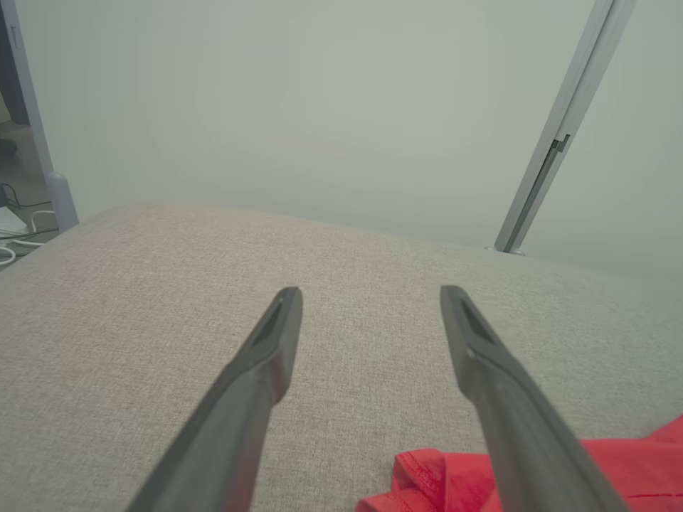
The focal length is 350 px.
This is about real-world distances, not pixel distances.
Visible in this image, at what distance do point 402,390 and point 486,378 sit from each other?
0.178 m

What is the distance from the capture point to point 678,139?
61.0 cm

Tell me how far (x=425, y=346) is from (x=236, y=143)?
0.586m

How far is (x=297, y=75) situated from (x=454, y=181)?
0.356 meters

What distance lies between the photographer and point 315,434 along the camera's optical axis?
203 millimetres

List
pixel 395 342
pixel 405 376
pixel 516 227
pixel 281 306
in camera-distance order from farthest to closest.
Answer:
pixel 516 227
pixel 395 342
pixel 405 376
pixel 281 306

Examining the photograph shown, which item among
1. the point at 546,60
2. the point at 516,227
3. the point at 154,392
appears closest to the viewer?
the point at 154,392

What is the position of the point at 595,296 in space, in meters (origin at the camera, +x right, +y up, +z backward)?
(0.301, -0.047, -0.379)

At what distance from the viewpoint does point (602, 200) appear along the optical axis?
69.1 cm

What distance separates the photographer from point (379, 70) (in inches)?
24.22

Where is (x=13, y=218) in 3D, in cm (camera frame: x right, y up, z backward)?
(-92.4, 10.5, -104.9)

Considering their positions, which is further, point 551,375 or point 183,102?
point 183,102

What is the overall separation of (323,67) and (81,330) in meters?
0.549

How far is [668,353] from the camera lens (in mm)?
298

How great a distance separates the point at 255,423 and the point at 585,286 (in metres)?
0.457

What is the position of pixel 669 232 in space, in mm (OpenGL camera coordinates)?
(747, 56, -704)

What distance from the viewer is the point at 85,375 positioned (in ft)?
0.744

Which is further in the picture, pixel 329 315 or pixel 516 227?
pixel 516 227

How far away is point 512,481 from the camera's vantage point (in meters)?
0.055

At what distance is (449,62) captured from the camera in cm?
59.6

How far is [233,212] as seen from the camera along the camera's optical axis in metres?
0.471

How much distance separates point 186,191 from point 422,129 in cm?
49.9

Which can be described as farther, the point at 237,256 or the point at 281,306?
the point at 237,256
